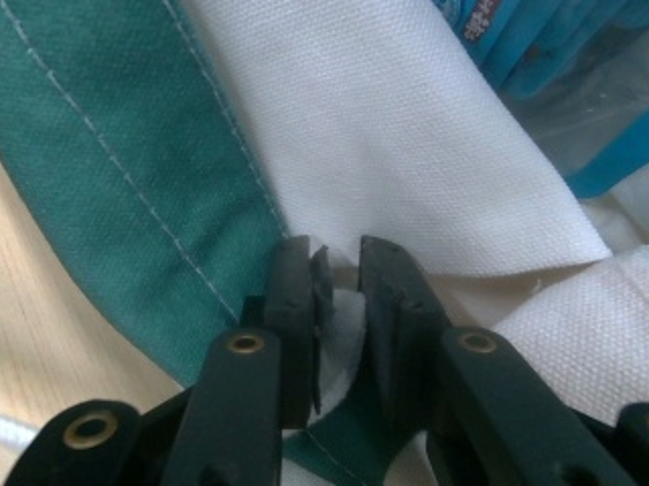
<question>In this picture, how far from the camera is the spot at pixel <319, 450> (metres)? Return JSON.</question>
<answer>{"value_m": 0.095}</answer>
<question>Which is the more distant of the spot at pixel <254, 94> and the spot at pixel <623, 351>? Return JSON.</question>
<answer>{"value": "spot at pixel <254, 94>"}</answer>
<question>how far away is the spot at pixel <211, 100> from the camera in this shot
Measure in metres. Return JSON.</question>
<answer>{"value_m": 0.115}</answer>
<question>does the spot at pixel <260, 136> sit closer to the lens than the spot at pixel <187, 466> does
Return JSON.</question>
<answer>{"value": false}</answer>
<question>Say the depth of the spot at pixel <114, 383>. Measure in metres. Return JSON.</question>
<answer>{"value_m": 0.122}</answer>
